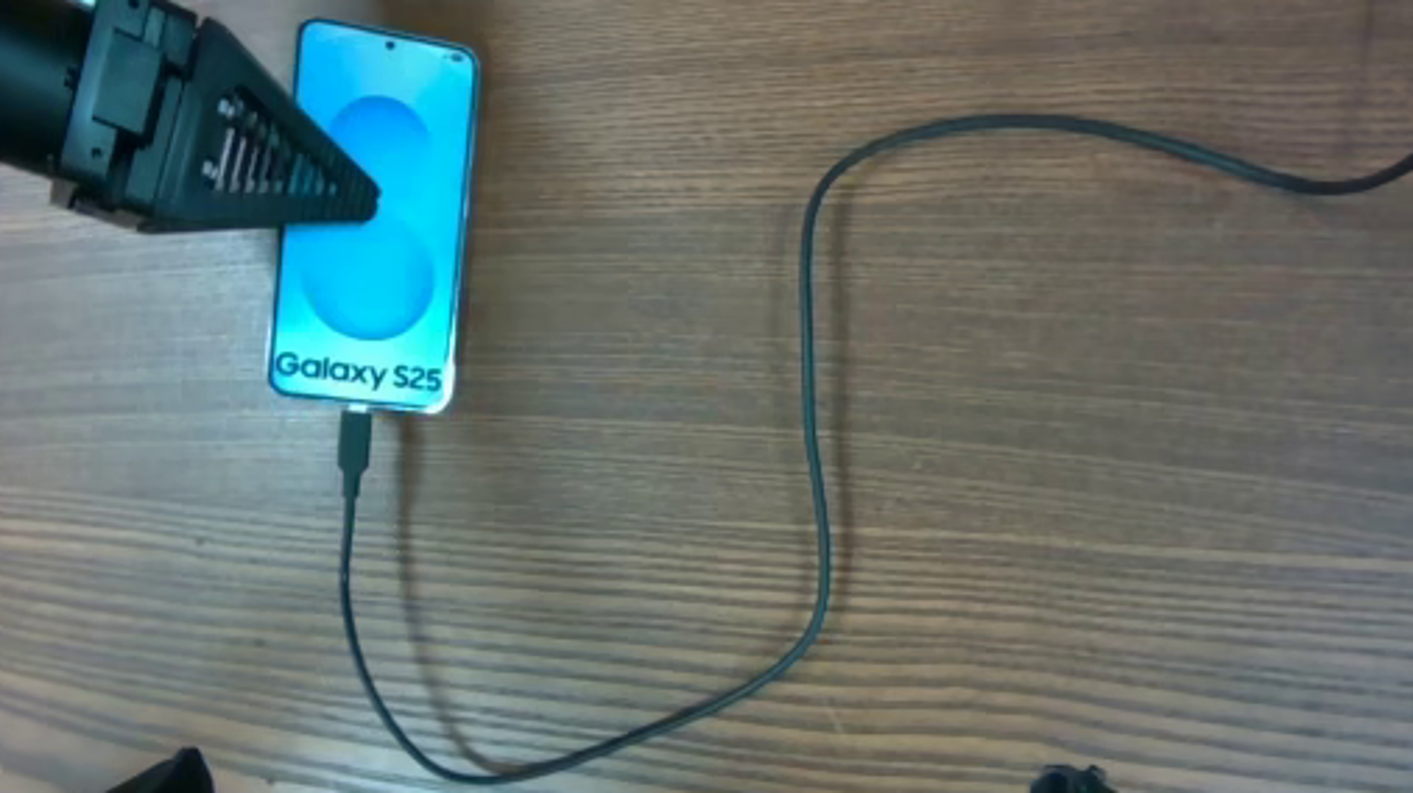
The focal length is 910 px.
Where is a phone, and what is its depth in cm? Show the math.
Pixel: (383, 85)
Edge pixels: (358, 403), (393, 34)
Size in pixels = sqrt((393 - 358)^2 + (403 - 34)^2) = 371 px
Real size ≈ 14.3 cm
Distance = focal length * real size / size in pixels = 910 * 14.3 / 371 = 35.1 cm
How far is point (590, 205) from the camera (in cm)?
35.7
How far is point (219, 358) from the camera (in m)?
0.403
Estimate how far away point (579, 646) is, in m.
0.359
